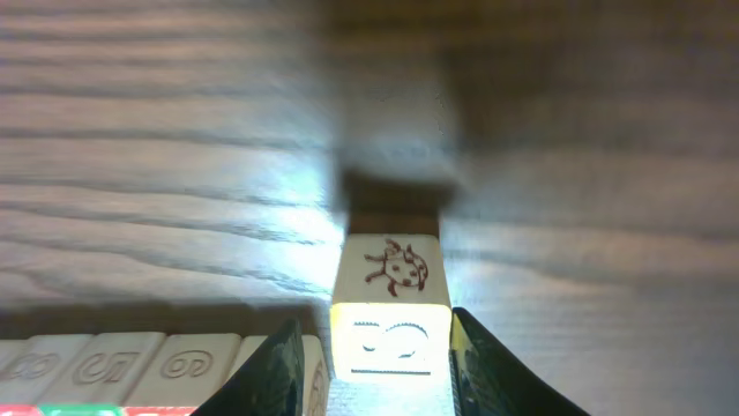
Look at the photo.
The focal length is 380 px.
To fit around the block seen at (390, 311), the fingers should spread 2.9 cm.
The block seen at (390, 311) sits 9.3 cm from the camera.
